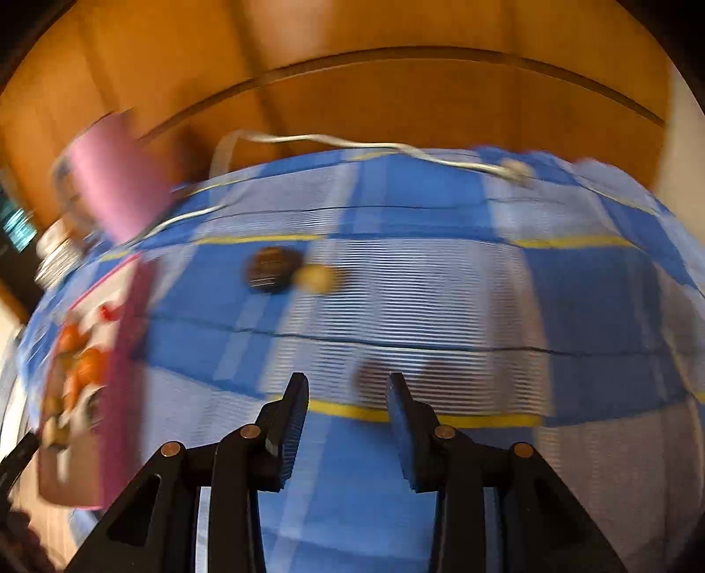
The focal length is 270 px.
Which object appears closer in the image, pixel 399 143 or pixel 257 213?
pixel 257 213

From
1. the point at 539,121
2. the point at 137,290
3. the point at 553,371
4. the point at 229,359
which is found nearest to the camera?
the point at 553,371

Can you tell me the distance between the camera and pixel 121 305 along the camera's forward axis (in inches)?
8.11

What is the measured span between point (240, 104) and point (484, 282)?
0.45 meters

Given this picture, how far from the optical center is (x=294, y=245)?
9.90 inches

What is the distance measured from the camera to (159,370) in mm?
188

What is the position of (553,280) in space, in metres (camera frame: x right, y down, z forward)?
(0.169, -0.022, 0.173)

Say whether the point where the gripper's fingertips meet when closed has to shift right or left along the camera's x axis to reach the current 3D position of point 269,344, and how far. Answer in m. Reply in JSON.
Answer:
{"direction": "left", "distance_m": 0.057}

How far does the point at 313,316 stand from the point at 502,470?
161 mm

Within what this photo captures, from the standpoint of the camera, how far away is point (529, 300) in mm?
168

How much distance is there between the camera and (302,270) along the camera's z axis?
20.1cm

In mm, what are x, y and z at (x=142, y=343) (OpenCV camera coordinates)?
(-201, 36, 210)

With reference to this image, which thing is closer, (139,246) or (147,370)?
(147,370)

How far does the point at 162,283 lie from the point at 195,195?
0.23 metres

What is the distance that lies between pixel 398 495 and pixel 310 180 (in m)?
0.35

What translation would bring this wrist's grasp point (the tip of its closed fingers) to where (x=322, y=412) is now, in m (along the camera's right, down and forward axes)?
(-0.015, 0.026, 0.022)

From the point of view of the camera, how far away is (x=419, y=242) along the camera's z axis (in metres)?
0.22

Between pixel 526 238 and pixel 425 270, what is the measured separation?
10.8 centimetres

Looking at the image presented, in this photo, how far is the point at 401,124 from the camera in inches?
13.31

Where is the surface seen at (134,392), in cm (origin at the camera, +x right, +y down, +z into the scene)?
(-18.8, 7.5, 17.7)

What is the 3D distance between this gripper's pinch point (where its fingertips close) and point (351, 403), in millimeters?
31

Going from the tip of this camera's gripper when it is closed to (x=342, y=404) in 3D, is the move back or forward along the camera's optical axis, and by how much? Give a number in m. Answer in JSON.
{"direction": "forward", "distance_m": 0.023}

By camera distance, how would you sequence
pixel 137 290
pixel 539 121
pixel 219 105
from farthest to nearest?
1. pixel 219 105
2. pixel 539 121
3. pixel 137 290

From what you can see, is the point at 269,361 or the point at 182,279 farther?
the point at 182,279

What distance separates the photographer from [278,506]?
4.62 inches

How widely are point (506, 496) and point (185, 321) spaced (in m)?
0.26

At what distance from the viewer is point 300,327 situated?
7.63 inches
